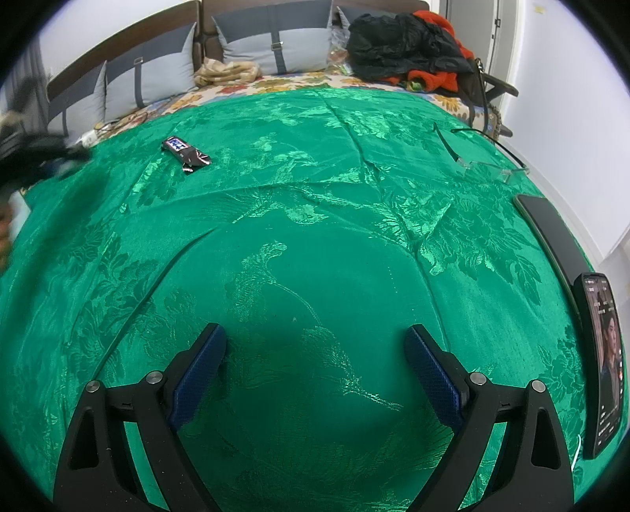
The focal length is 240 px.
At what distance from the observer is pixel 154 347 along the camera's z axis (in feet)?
0.354

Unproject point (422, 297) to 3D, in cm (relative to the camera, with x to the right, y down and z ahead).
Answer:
(6.2, 2.1, 12.5)

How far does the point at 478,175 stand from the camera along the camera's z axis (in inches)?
8.16

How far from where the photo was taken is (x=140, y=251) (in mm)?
149

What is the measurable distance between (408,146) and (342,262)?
0.602ft

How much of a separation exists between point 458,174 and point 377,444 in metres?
0.242

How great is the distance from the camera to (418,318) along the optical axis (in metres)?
0.118

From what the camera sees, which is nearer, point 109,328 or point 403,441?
point 403,441

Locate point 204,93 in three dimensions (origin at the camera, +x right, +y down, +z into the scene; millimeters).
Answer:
(-442, -691, 754)

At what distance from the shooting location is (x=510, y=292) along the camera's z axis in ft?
0.403

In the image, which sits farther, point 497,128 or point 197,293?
point 497,128

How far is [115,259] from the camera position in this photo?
146 millimetres

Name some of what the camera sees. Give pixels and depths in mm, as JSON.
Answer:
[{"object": "bar", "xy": [184, 151], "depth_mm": 213}]

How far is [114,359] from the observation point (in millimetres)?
100

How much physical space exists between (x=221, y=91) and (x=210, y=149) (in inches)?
30.51

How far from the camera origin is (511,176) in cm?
21.2

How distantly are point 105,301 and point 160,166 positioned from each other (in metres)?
0.175

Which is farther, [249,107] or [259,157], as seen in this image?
[249,107]
